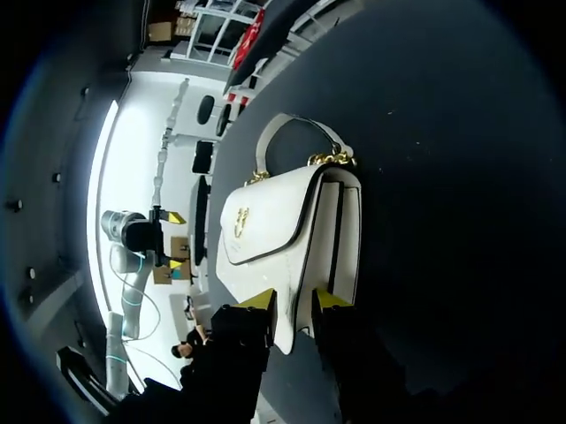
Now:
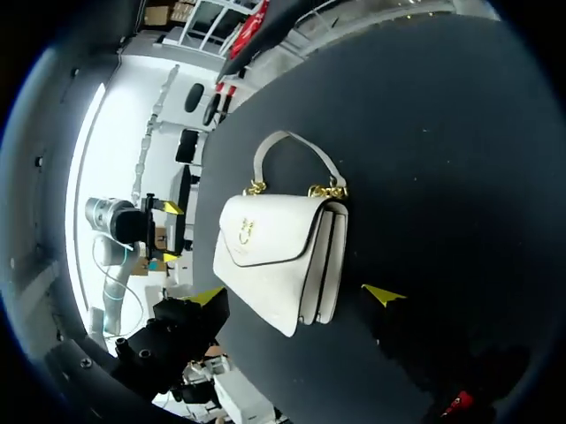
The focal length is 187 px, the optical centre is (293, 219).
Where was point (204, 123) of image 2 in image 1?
[217, 133]
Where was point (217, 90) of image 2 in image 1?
[228, 101]
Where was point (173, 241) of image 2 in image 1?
[193, 250]
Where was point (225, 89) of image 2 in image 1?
[237, 100]
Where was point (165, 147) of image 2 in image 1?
[182, 160]
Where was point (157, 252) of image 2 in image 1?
[165, 258]
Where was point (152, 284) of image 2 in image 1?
[176, 293]
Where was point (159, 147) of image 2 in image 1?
[176, 159]
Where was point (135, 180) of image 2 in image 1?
[154, 193]
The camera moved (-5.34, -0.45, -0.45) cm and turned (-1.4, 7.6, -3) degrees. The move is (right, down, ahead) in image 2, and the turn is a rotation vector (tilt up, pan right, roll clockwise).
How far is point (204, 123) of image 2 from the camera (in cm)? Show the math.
In image 1: (217, 133)
Lens distortion: too large to triangulate
Estimated depth: about 131.2 cm
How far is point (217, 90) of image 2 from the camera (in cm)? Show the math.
In image 1: (228, 101)
Lens distortion: too large to triangulate
Estimated depth: about 260.5 cm
